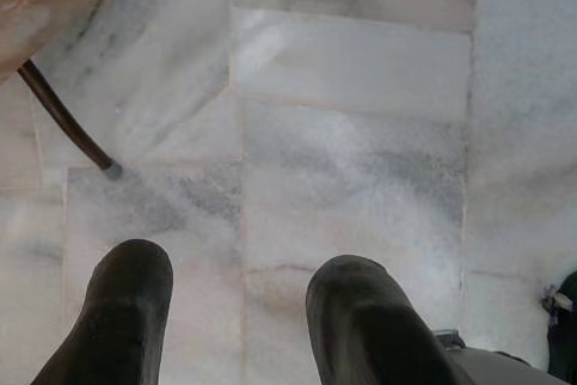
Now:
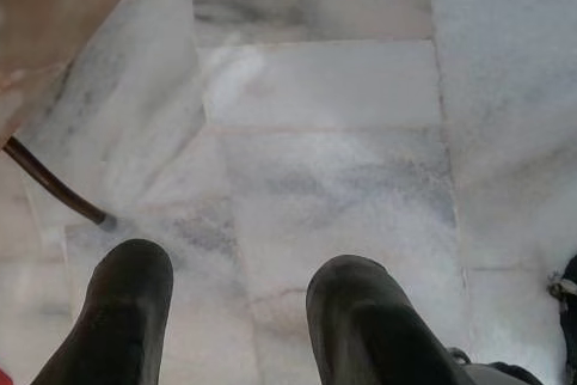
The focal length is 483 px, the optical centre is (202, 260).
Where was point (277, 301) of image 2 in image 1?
[272, 275]
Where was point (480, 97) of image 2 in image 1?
[508, 100]
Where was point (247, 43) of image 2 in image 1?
[284, 9]
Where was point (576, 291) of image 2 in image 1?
[569, 306]
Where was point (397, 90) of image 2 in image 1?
[426, 80]
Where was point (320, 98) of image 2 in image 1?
[348, 77]
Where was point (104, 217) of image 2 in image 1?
[111, 163]
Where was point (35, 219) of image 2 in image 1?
[39, 156]
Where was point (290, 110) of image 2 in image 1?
[316, 85]
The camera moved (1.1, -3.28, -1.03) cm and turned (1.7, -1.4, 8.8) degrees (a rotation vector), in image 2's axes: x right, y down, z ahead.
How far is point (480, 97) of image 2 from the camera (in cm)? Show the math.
In image 1: (508, 100)
Lens distortion: small
Corrected for the turn = (508, 100) rotated by (-1.7, 1.4, -8.8) degrees = (494, 68)
Shift in y = 68 - 97 = -29 px
Pixels from centre = 68 - 260 = -192 px
Depth = (focal length * move down - pixels from centre * move ahead) / shift = (483 * (-3.28) - (-192) * (-1.03)) / (-29) = (-1584.24 - 197.76) / (-29) = -1782 / (-29) = 61.4 cm
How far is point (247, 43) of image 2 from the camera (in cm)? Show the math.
In image 1: (284, 9)
Lens distortion: small
Corrected for the turn = (284, 9) rotated by (-1.7, 1.4, -8.8) degrees = (257, 16)
Shift in y = 16 - 43 = -27 px
Pixels from centre = 16 - 260 = -244 px
Depth = (focal length * move down - pixels from centre * move ahead) / shift = (483 * (-3.28) - (-244) * (-1.03)) / (-27) = (-1584.24 - 251.32) / (-27) = -1835.56 / (-27) = 68.0 cm
